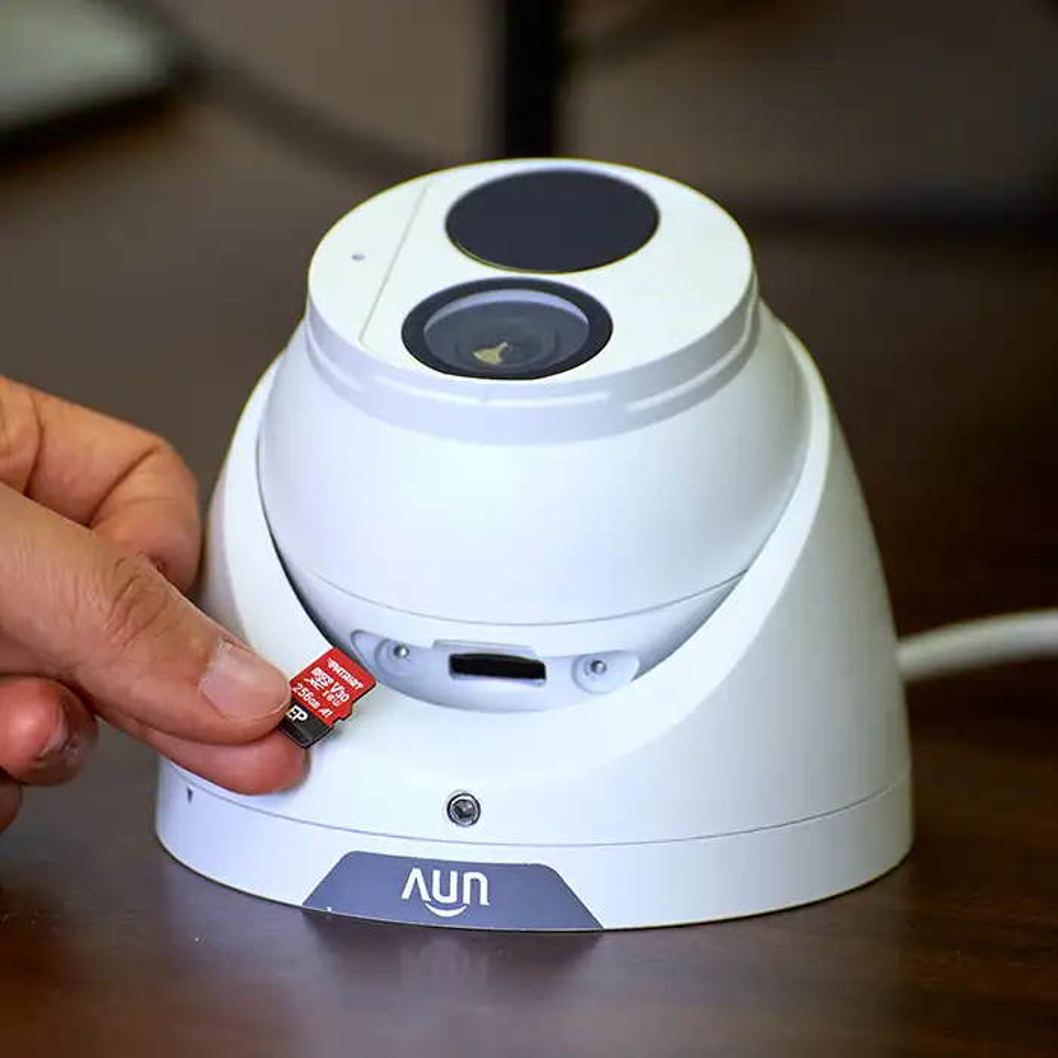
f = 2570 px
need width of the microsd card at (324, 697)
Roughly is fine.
1 cm
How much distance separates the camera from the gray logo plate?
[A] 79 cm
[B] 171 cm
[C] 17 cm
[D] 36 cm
[D]
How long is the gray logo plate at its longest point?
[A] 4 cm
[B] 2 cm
[A]
